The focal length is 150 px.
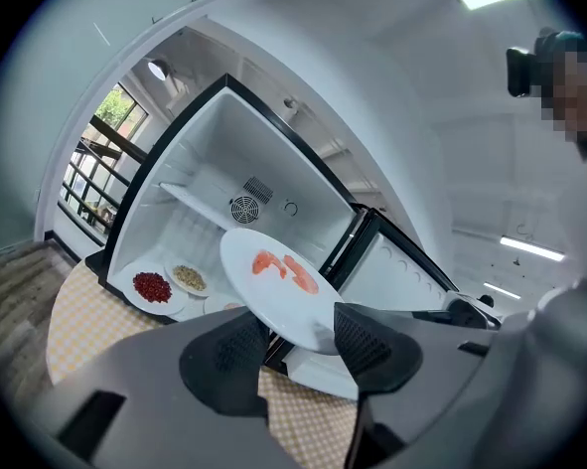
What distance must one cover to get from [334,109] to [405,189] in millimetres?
1329

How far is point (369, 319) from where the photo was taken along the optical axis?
0.07m

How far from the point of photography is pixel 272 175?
16.41 inches

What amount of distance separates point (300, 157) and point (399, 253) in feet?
1.02

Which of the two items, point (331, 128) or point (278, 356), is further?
point (331, 128)

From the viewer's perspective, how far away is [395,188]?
150.9 centimetres

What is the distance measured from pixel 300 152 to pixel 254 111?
10.9 centimetres

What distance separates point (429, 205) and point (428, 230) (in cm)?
44.4

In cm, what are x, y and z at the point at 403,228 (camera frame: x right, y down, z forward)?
(173.2, -9.0, 203.1)

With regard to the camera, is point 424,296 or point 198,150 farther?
point 424,296

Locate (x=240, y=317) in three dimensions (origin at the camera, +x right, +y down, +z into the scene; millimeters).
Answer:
(-27, 43, 71)

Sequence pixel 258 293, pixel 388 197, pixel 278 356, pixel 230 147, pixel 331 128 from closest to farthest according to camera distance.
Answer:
1. pixel 258 293
2. pixel 278 356
3. pixel 230 147
4. pixel 331 128
5. pixel 388 197

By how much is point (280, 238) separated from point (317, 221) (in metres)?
0.15

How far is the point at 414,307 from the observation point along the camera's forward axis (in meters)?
0.31

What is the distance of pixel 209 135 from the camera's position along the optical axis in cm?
25.8

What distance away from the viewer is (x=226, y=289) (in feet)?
1.50

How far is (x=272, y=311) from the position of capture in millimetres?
78

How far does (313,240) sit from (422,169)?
2.47 meters

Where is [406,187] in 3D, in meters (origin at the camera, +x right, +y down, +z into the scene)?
(1.462, -0.604, 1.599)

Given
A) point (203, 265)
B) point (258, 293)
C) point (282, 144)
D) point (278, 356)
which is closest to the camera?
point (258, 293)

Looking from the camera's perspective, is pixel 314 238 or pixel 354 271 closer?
pixel 354 271

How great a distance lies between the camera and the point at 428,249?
2229 millimetres

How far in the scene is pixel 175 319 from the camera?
24.0 centimetres
